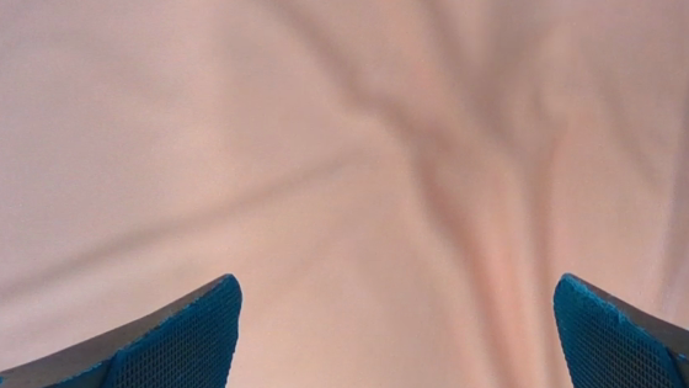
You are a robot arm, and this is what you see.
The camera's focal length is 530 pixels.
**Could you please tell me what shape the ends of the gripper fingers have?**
Tapered, with blunt tips

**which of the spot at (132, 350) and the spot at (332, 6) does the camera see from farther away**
The spot at (332, 6)

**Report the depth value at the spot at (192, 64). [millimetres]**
300 millimetres

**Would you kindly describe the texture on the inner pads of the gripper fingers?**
The pads have a fine, mesh-like grid texture.

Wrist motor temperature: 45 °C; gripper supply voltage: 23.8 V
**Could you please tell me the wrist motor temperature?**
45 °C

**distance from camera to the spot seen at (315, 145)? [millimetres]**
293 millimetres

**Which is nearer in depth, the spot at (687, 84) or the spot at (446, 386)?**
The spot at (687, 84)

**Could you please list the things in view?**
Pinkish fabric and two gripper fingers

